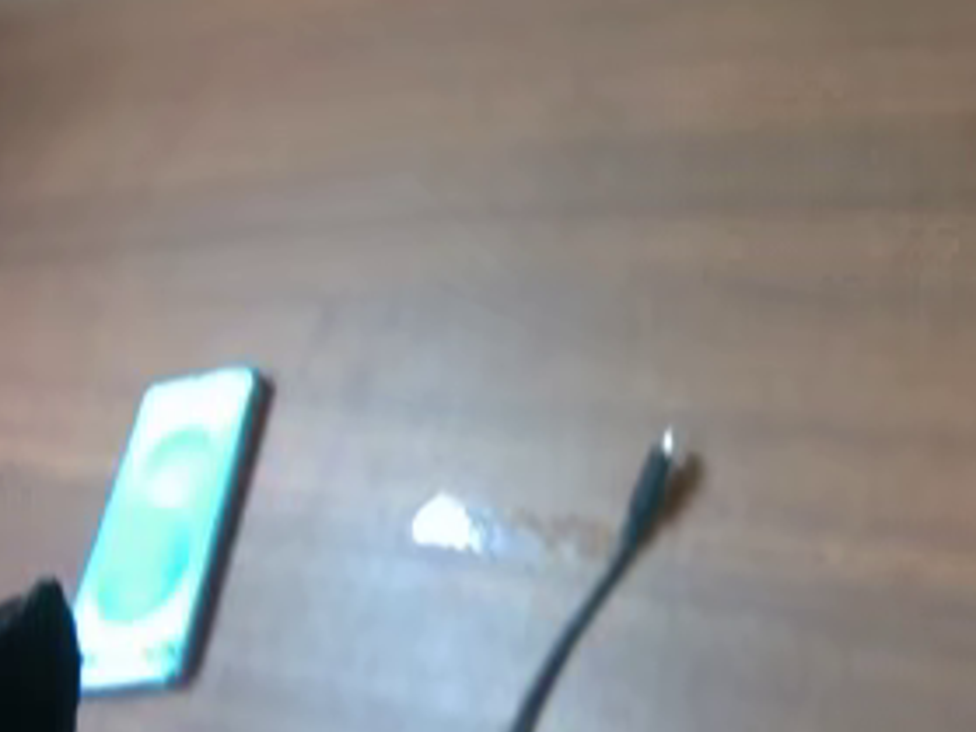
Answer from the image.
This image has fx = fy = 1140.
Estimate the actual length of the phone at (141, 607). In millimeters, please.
Best guess, 142 millimeters.
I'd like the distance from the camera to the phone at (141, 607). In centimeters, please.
Approximately 46.5 centimeters.
